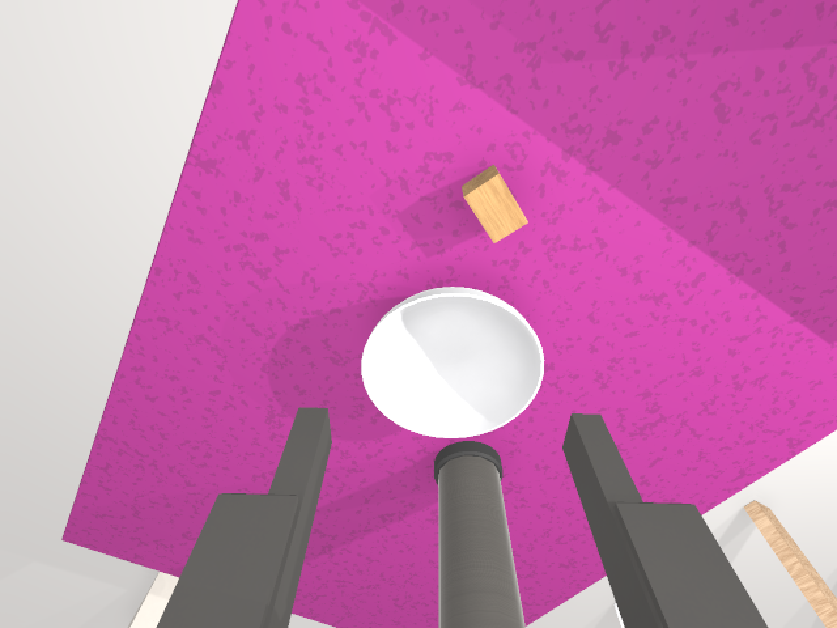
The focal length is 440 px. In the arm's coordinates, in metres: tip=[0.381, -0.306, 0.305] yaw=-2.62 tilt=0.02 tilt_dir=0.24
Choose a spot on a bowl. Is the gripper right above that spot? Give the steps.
Bowl: pixel (453, 363)
Spot straight below the gripper: (437, 184)
Error right in the image ≈ 0.025 m
Error up in the image ≈ -0.199 m
Image right, in the arm's axes = (cos(yaw), sin(yaw)) = (cos(-2.62), sin(-2.62)) = (-0.867, -0.498)
Image up, in the arm's axes = (-sin(yaw), cos(yaw)) = (0.498, -0.867)
Move = error right · image right + error up · image up = 0.025 · (-0.867, -0.498) + (-0.199) · (0.498, -0.867) = (-0.121, 0.160) m
Goal = tip + move = (0.381, -0.306) + (-0.121, 0.160) = (0.260, -0.146) m
Length of the move = √((-0.121)² + 0.160²) = 0.201 m
Lined up (within 0.02 m)? 0.201 ≥ 0.02, so no
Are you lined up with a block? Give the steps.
Block: pixel (493, 204)
Spot straight below the gripper: (437, 184)
Error right in the image ≈ 0.047 m
Error up in the image ≈ -0.007 m
Image right, in the arm's axes = (cos(yaw), sin(yaw)) = (cos(-2.62), sin(-2.62)) = (-0.867, -0.498)
Image up, in the arm's axes = (-sin(yaw), cos(yaw)) = (0.498, -0.867)
Move = error right · image right + error up · image up = 0.047 · (-0.867, -0.498) + (-0.007) · (0.498, -0.867) = (-0.044, -0.017) m
Goal = tip + move = (0.381, -0.306) + (-0.044, -0.017) = (0.337, -0.323) m
Length of the move = √((-0.044)² + (-0.017)²) = 0.047 m
Lined up (within 0.02 m)? 0.047 ≥ 0.02, so no
